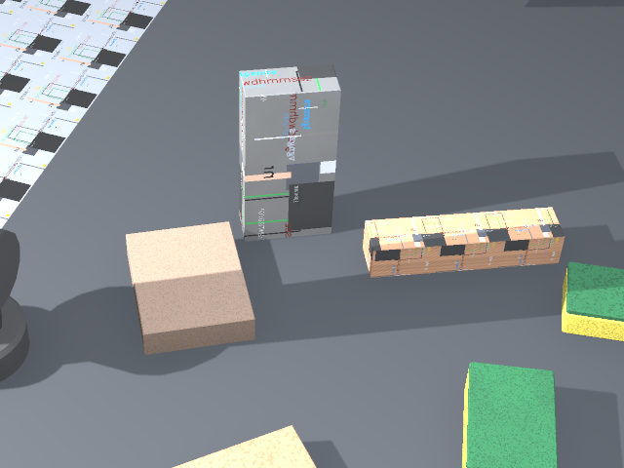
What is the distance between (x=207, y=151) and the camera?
1315 mm

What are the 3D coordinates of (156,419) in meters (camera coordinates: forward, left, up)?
(1.059, 0.131, -0.156)

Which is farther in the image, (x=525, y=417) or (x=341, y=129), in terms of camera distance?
(x=341, y=129)

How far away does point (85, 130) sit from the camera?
4.373 feet

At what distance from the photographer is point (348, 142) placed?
4.380 ft

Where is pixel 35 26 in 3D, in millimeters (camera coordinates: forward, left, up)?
(2972, 651, 488)

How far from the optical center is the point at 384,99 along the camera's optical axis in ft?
4.566

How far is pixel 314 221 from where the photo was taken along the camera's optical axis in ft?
3.991

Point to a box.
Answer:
(462,242)

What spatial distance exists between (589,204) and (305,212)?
29.7cm

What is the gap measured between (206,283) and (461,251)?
0.242 metres

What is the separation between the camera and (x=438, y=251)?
1178 mm

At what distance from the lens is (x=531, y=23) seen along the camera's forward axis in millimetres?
1512

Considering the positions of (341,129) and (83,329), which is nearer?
(83,329)

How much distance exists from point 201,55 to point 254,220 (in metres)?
0.313

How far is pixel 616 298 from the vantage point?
113.9cm

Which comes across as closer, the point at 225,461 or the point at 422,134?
the point at 225,461

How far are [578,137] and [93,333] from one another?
568 mm
